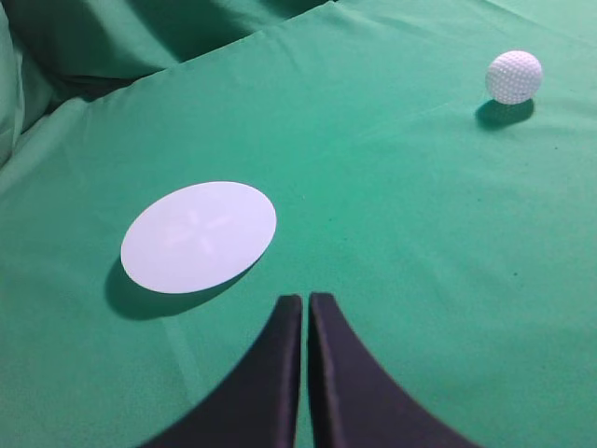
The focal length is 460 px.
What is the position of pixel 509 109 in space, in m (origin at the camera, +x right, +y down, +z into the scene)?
(0.161, -0.075, 0.353)

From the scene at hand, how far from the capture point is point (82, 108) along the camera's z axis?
62.9 centimetres

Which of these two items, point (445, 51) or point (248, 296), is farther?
point (445, 51)

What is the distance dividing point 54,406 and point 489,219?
0.279 metres

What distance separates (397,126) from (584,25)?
20.0cm

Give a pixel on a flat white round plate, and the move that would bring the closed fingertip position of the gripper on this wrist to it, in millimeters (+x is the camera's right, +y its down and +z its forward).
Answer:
(198, 236), offset (-76, -11, 219)

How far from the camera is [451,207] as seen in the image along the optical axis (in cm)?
29.5

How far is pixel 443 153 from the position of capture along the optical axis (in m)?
0.337

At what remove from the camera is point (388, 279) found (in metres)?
0.267

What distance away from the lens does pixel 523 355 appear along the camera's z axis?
21.3 centimetres

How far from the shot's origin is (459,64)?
428 millimetres

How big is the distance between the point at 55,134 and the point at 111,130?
0.089 m

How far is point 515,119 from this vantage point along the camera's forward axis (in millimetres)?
343

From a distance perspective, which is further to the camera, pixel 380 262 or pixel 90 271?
pixel 90 271

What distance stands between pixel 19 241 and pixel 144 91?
0.903ft

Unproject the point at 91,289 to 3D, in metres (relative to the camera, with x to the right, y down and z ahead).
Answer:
(-0.151, 0.059, 0.338)

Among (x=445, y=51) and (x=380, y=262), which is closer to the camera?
(x=380, y=262)

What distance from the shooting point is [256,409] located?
6.9 cm
